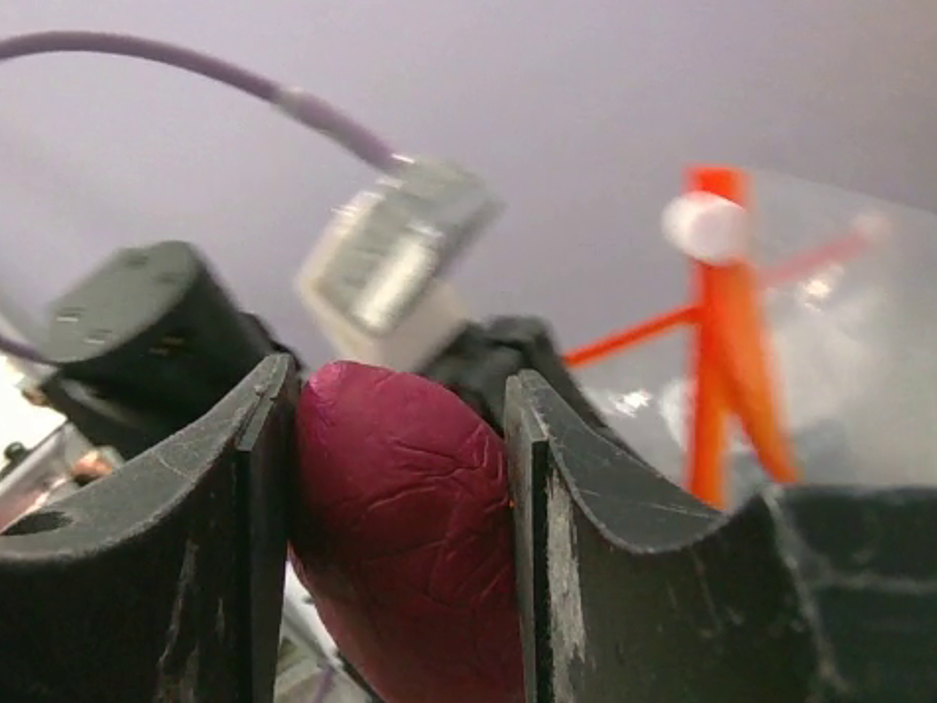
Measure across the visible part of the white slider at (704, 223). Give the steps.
True span ≈ 1.7 cm
Opposite edges: (704, 191), (704, 262)
Span in the image = 262 - 191 = 71 px
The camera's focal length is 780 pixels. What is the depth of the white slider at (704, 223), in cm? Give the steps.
Distance from the camera = focal length · true span / span in the image = 780 · 1.7 / 71 = 18.7 cm
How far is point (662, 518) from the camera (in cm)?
7.6
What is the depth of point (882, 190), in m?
0.65
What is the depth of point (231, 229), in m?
0.70
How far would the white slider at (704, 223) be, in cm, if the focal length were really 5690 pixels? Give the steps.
Distance from the camera = focal length · true span / span in the image = 5690 · 1.7 / 71 = 136.2 cm
